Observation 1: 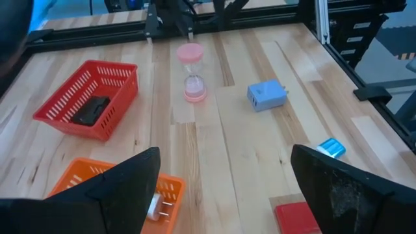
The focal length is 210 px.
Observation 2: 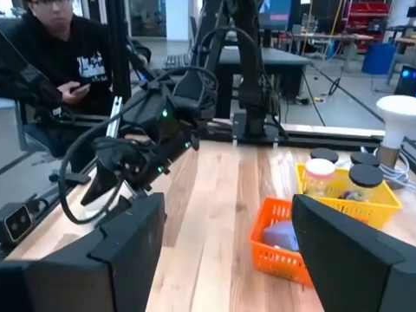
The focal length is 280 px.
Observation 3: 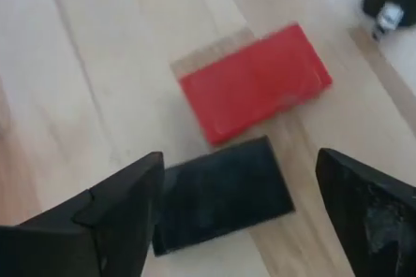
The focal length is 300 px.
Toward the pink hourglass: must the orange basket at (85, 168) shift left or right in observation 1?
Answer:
right
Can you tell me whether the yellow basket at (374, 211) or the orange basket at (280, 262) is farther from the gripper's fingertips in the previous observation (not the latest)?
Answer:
the yellow basket
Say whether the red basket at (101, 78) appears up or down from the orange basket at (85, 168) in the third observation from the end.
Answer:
up
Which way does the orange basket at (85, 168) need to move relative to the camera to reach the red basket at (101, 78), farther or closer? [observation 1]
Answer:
farther
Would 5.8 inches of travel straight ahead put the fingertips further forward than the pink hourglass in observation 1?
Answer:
nope
